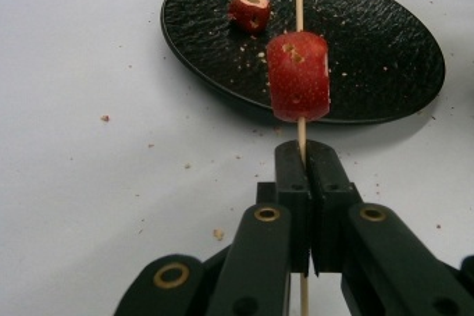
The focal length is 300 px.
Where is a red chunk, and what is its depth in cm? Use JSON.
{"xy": [296, 49], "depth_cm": 8.3}
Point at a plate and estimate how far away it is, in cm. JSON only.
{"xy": [387, 61], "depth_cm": 22.8}
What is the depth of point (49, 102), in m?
0.169
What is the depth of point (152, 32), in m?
0.224
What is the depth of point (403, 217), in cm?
15.8
